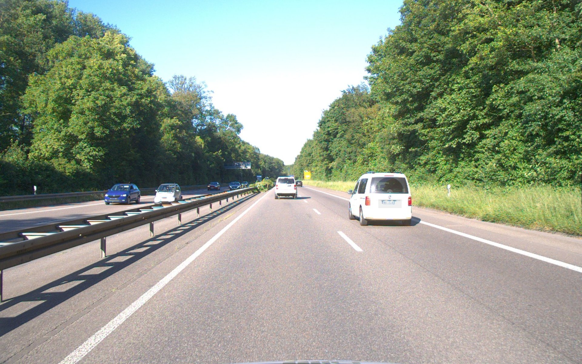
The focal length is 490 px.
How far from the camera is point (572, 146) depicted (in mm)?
19846

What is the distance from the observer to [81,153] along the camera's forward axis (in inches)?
1920

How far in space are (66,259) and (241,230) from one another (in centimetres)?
534

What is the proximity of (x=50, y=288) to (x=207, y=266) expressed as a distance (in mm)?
2522

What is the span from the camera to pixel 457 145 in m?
33.2

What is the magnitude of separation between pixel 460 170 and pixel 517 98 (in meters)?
6.99

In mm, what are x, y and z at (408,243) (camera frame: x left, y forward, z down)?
(-2826, 12271, 1539)

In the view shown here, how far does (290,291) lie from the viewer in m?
7.01

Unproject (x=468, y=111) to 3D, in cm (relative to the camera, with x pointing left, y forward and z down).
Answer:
(-998, 2830, -371)

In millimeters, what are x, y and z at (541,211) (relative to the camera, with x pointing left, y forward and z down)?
(-8144, 16223, 1037)

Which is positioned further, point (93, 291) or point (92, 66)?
point (92, 66)

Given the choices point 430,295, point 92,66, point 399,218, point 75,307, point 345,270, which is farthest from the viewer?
point 92,66

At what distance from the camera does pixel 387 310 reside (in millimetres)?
5904

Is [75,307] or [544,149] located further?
[544,149]

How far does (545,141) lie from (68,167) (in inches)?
1506

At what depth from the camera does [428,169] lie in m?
39.6

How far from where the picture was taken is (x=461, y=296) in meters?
6.63

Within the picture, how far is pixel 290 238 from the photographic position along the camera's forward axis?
13.1m

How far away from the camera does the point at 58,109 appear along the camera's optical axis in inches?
2007

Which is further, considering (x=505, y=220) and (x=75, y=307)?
(x=505, y=220)

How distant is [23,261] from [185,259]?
3374mm

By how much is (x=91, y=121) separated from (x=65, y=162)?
186 inches

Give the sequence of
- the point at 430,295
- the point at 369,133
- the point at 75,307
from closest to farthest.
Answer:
the point at 75,307 → the point at 430,295 → the point at 369,133
